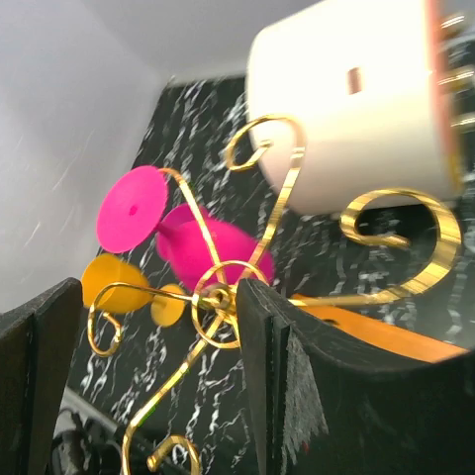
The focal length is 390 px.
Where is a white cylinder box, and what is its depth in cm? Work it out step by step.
Location: (353, 68)
Endpoints: (248, 114), (445, 94)
Apparent span = √((445 - 248)² + (114 - 94)²) = 198 px
Real span ≈ 17.2 cm
Depth = focal length × real span / apparent span = 390 × 17.2 / 198 = 33.9 cm
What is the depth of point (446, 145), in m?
0.331
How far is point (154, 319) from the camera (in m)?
0.699
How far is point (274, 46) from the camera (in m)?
0.406
